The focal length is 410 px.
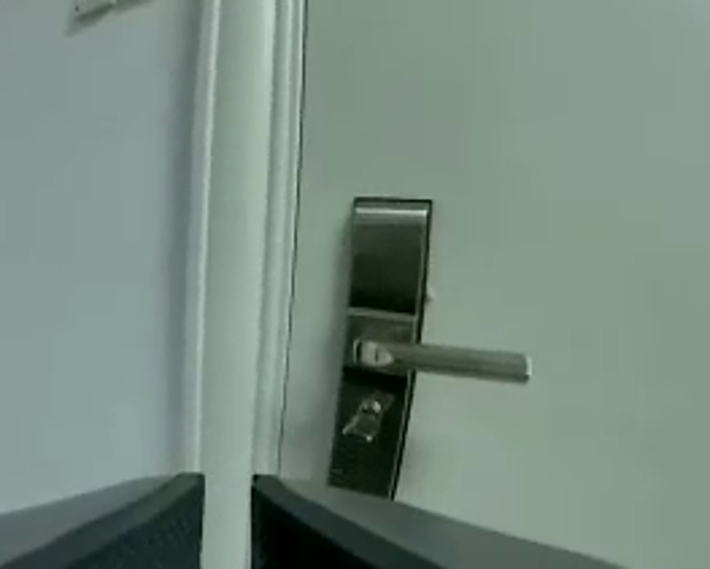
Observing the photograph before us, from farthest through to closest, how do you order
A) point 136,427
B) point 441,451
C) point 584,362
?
point 136,427
point 441,451
point 584,362

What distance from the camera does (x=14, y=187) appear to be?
530mm

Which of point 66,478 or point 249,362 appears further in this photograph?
point 66,478

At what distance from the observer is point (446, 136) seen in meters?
0.360

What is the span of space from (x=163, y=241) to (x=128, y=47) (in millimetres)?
281

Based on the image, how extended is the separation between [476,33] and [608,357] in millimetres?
299

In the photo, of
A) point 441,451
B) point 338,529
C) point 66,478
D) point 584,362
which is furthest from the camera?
point 66,478

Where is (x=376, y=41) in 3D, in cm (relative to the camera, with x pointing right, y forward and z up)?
(3.0, 36.8, 23.3)

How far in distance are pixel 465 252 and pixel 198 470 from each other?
378 millimetres

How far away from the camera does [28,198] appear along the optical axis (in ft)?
1.707

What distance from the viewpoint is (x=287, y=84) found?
1.284ft

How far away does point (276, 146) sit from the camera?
1.309 ft

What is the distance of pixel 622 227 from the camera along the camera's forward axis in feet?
1.072

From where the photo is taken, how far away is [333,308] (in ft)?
1.323

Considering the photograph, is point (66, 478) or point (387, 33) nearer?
point (387, 33)

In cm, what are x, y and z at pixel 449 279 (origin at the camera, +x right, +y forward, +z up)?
(8.4, 37.1, 0.5)

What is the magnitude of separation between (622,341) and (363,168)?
0.892 feet

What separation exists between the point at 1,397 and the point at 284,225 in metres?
0.701

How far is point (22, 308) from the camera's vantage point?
542mm

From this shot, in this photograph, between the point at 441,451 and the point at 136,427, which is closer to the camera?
the point at 441,451

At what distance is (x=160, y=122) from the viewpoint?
17.12 inches

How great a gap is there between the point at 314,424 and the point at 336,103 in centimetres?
32.8

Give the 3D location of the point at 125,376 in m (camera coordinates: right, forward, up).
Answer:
(-0.302, 0.480, -0.127)
